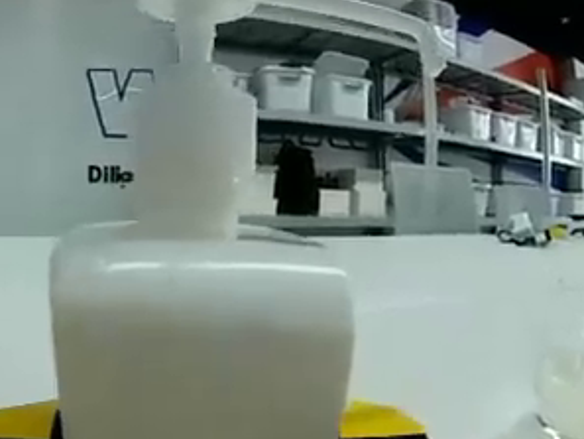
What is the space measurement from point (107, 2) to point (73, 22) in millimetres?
260

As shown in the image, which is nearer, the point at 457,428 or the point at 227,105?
the point at 227,105

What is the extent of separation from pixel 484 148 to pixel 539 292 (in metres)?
2.648

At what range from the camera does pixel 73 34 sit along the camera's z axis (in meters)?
2.161

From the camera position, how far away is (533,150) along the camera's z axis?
3022mm

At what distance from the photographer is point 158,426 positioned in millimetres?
67

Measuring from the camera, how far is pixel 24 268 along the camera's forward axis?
498 millimetres

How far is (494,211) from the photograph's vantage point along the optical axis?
276.0 centimetres

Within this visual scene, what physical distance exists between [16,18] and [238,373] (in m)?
2.859

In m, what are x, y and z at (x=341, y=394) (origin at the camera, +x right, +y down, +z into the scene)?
(0.011, 0.034, 0.077)

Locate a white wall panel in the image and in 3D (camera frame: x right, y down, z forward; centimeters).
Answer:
(36, 105), at (-153.3, -72.5, 210.7)

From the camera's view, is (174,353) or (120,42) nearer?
(174,353)

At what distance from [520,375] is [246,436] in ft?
0.978

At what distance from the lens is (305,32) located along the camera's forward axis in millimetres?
2313

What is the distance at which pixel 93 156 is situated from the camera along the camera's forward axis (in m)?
2.318

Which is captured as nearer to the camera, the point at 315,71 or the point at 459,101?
the point at 315,71

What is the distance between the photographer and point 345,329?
0.076 meters

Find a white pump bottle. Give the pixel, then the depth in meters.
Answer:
(201,420), 0.069 meters

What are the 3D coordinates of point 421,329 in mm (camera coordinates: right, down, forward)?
(134, 106, 389)
